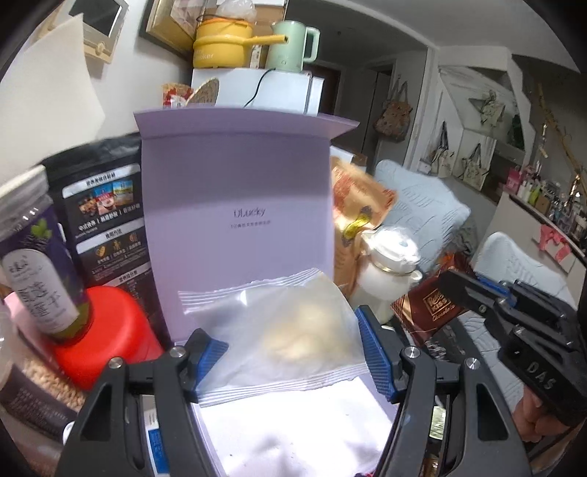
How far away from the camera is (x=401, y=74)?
5.075 feet

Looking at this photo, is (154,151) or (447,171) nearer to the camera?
(154,151)

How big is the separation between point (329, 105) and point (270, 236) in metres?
3.775

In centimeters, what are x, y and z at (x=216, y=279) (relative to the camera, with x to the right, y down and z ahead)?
(-8.1, 3.3, 23.0)

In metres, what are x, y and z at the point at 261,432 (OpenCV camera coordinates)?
(-0.035, 0.211, 0.193)

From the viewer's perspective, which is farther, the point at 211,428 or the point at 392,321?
the point at 392,321

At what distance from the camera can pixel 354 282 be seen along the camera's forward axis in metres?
0.333

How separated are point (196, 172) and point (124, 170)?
7.6 centimetres

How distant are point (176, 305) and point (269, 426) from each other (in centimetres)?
17.7

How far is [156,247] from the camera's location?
0.195 m

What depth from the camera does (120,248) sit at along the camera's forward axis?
0.174 meters

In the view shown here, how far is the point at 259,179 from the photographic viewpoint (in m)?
0.233

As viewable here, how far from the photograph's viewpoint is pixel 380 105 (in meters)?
2.298

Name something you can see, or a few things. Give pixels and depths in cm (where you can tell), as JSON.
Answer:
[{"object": "open lilac box", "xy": [239, 206], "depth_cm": 22.8}, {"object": "clear zip bag", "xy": [286, 327]}, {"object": "red lid", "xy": [106, 330], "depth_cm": 11.8}, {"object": "black pouch", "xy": [106, 213], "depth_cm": 15.7}, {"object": "chocolate packet", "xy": [433, 305]}]

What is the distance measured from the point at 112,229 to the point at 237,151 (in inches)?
5.92

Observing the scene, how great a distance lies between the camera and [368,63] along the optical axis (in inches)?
83.97

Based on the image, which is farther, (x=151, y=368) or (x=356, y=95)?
(x=356, y=95)

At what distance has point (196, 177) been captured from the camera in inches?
7.94
